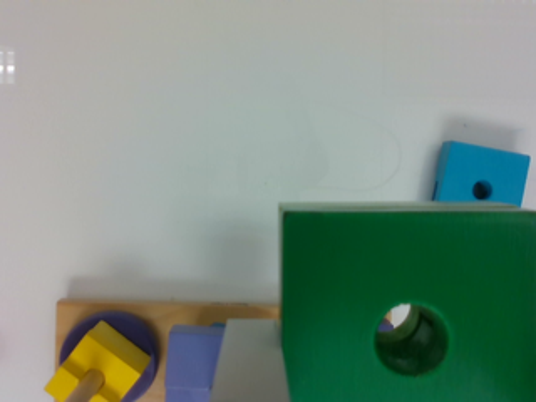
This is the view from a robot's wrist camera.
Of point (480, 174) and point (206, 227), point (480, 174) is higher.
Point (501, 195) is 24 millimeters above the table.
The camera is 443 millimeters above the table.
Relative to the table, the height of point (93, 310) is 17 millimeters.
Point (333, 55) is 0 millimeters above the table.
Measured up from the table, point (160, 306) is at 15 millimeters.
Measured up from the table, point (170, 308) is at 15 millimeters.
